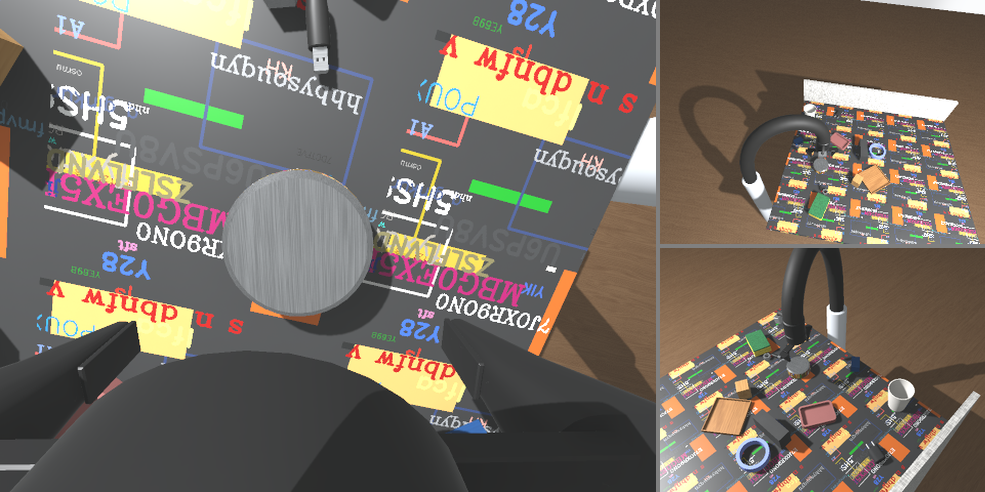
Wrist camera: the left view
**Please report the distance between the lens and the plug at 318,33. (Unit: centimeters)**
~17.7 centimeters

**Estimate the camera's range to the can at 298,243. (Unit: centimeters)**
~18.1 centimeters

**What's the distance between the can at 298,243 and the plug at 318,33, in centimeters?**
~11.3 centimeters

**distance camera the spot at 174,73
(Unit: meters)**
~0.189 meters

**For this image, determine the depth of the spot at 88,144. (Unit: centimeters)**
~19.6 centimeters

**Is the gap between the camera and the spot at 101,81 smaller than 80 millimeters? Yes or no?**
no

